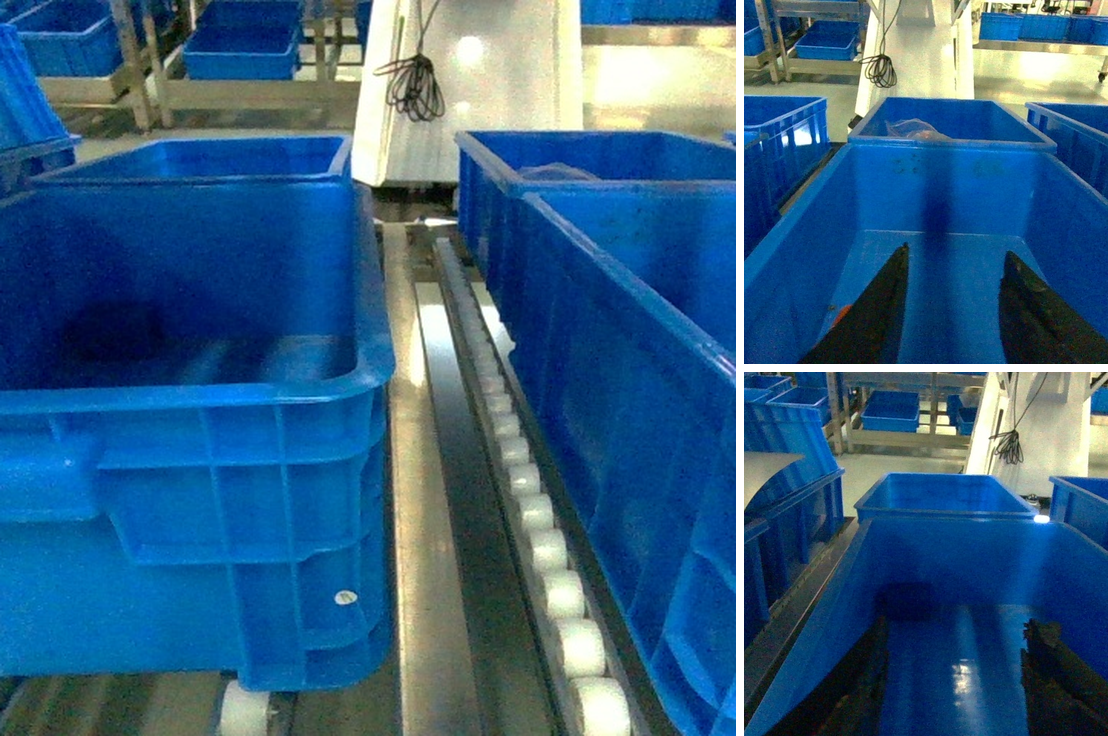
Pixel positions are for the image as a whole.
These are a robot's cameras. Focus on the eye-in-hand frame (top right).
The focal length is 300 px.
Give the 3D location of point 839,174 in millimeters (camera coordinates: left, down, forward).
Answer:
(114, -10, 400)

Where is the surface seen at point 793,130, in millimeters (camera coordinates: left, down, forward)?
(298, -115, 672)

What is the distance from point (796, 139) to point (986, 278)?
522 mm

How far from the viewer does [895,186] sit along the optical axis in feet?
1.641

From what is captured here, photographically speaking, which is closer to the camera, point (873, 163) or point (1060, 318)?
point (1060, 318)

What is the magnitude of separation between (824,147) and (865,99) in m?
0.389

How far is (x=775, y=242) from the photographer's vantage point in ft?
0.752

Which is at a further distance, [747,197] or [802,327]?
[747,197]

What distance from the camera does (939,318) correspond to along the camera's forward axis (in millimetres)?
372

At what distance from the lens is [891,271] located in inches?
3.33

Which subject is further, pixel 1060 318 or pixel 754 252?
pixel 754 252

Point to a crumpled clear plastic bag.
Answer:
(914, 131)

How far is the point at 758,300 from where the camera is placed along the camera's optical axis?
198mm

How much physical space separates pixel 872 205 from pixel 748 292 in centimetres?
32.7

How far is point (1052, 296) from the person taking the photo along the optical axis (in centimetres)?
7.6

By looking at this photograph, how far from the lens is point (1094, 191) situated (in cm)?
35.5

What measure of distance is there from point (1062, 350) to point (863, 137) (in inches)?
18.08

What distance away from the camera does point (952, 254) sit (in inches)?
19.15
